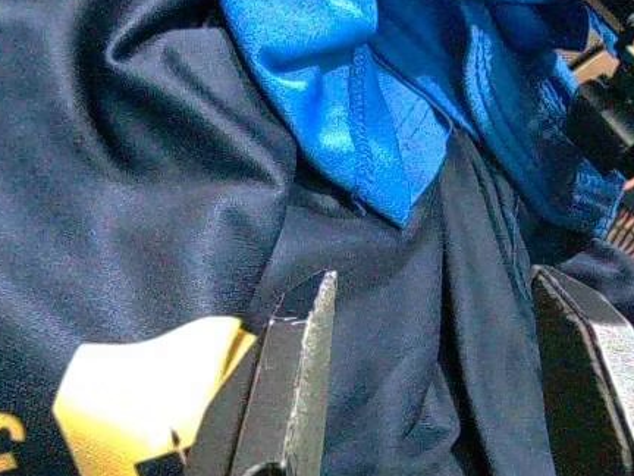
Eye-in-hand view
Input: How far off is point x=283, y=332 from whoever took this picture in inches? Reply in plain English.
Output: The distance from the camera to point x=283, y=332 is 3.3 inches.
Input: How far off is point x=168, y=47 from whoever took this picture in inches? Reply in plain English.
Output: The distance from the camera to point x=168, y=47 is 5.8 inches.
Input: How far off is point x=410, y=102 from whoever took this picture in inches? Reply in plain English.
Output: The distance from the camera to point x=410, y=102 is 8.7 inches.
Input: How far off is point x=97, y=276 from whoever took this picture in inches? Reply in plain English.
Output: The distance from the camera to point x=97, y=276 is 4.6 inches.
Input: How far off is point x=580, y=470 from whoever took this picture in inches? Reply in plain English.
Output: The distance from the camera to point x=580, y=470 is 3.1 inches.
